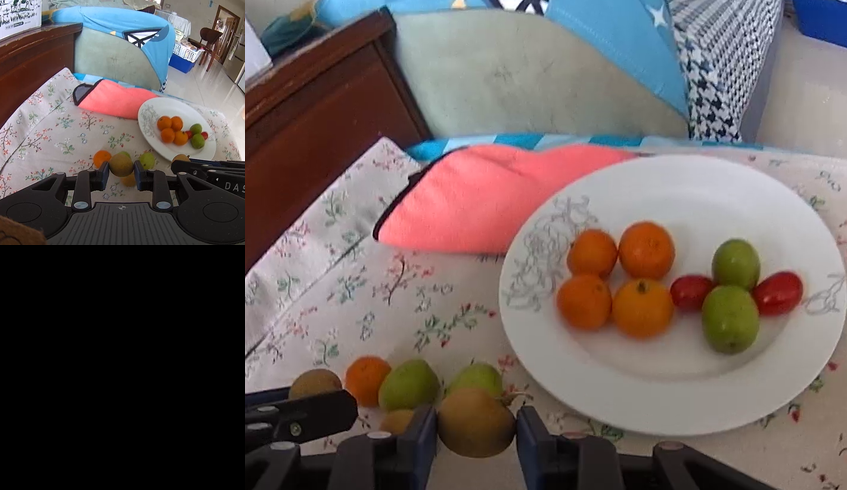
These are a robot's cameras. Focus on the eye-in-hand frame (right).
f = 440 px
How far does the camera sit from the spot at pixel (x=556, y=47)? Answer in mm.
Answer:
Roughly 390 mm.
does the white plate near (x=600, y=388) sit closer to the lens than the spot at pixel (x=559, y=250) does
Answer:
Yes.
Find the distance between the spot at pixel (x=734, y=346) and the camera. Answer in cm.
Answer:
That's 19.6 cm.
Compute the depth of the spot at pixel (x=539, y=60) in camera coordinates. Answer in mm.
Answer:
Estimated at 411 mm.
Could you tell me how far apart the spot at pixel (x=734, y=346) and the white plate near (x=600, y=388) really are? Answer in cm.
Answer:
6.9 cm or so.
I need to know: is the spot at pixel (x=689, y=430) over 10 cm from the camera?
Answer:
Yes.
